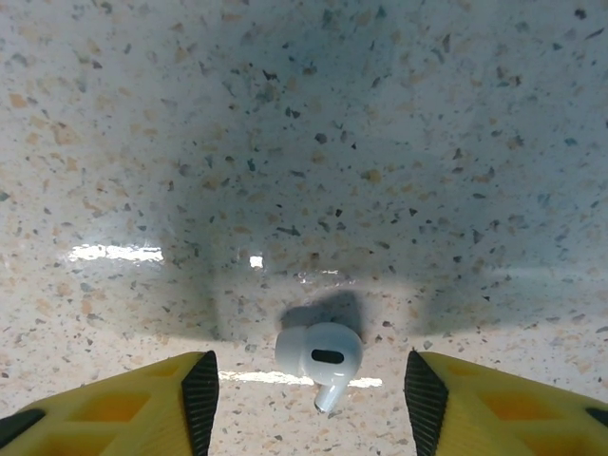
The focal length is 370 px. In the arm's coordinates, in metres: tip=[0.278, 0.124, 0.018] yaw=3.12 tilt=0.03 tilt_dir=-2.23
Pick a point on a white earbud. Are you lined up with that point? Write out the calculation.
White earbud: pixel (318, 354)
Where the gripper would land: (310, 369)
Gap right in the picture ≈ 0.002 m
Gap up in the picture ≈ 0.006 m
Picture right, in the arm's axes = (cos(yaw), sin(yaw)) = (cos(3.12), sin(3.12)) = (-1.000, 0.022)
Picture up, in the arm's axes = (-sin(yaw), cos(yaw)) = (-0.022, -1.000)
Move = gap right × picture right + gap up × picture up = 0.002 × (-1.000, 0.022) + 0.006 × (-0.022, -1.000) = (-0.002, -0.006) m
New position = tip + move = (0.278, 0.124) + (-0.002, -0.006) = (0.276, 0.118) m
Distance to move = √((-0.002)² + (-0.006)²) = 0.006 m
Lined up (within 0.02 m)? 0.006 < 0.02, so yes
